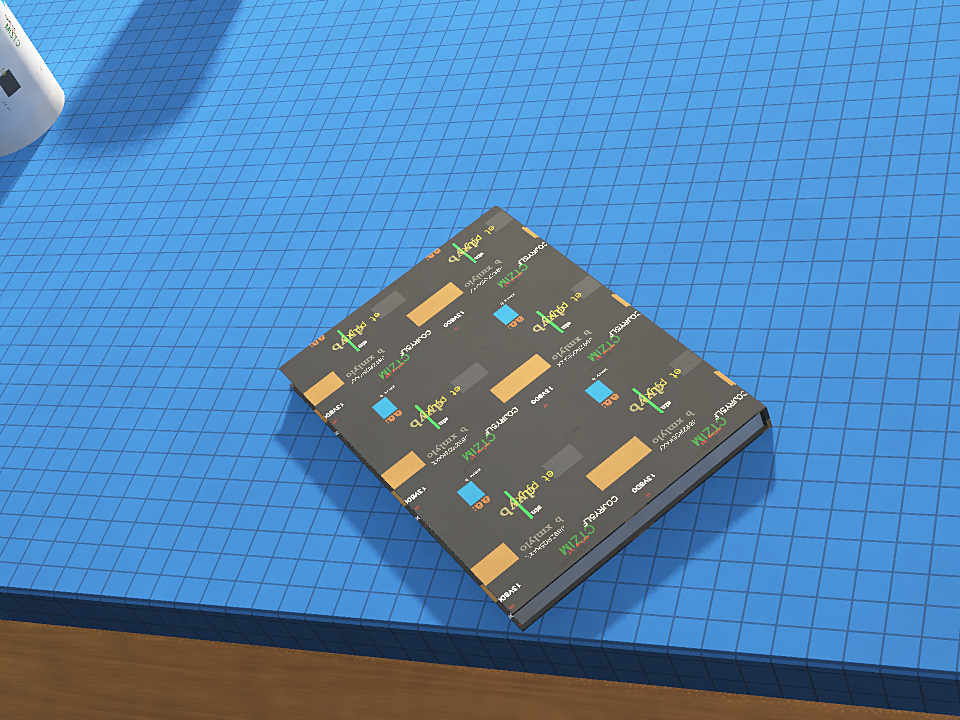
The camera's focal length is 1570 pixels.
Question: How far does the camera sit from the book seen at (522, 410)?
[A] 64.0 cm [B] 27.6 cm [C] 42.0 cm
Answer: [A] 64.0 cm

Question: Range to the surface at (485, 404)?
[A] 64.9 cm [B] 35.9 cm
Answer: [A] 64.9 cm

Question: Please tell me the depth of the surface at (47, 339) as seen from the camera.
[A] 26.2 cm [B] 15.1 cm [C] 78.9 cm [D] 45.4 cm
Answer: [C] 78.9 cm

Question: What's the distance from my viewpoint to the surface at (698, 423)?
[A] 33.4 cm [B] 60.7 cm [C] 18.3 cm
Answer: [B] 60.7 cm

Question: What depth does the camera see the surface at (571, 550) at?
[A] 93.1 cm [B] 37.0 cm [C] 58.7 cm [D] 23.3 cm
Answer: [C] 58.7 cm

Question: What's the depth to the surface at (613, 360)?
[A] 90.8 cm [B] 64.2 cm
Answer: [B] 64.2 cm

